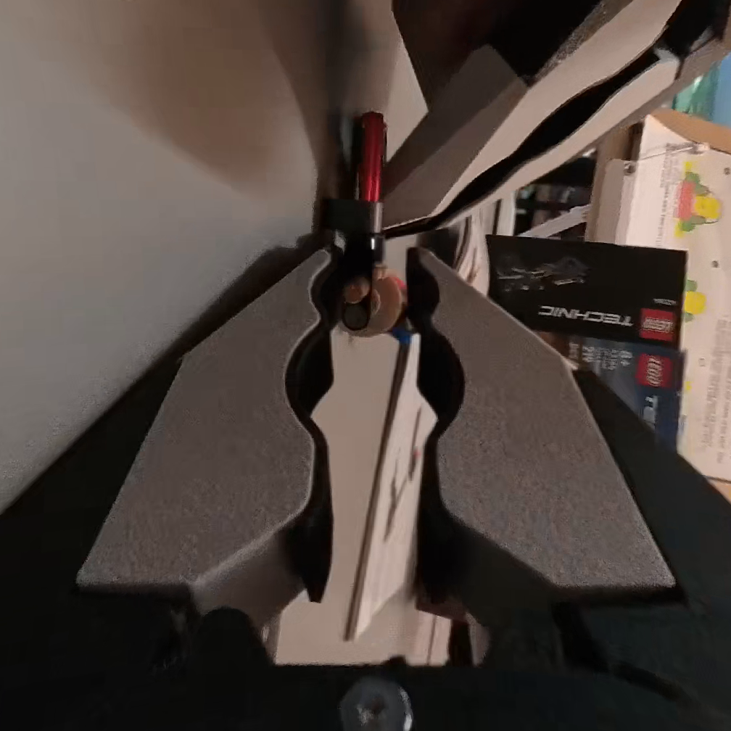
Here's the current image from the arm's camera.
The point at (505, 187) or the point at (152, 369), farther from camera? The point at (505, 187)
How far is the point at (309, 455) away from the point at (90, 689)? 0.034 m
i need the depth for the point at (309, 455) 0.080 m
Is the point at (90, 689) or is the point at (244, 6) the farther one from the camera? The point at (244, 6)
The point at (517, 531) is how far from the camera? 0.071 m
